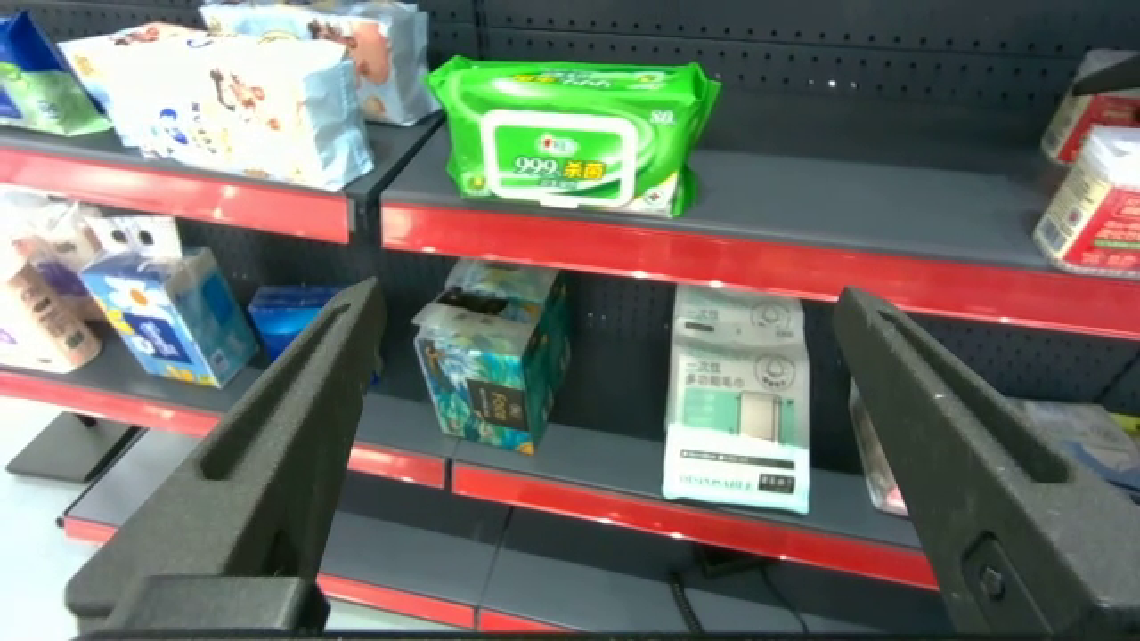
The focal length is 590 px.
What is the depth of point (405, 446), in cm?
74.1
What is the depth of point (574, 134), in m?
0.417
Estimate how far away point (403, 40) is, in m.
0.541
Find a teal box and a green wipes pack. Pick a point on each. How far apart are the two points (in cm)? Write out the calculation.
Teal box: at (164, 296), depth ≈ 70.2 cm
Green wipes pack: at (576, 132), depth ≈ 41.6 cm
Gap across the image ≈ 50.0 cm
Depth gap = 70.2 − 41.6 = 28.6 cm
Distance = √(gap across the image² + depth gap²) = √(50.0² + 28.6²) = 57.6 cm
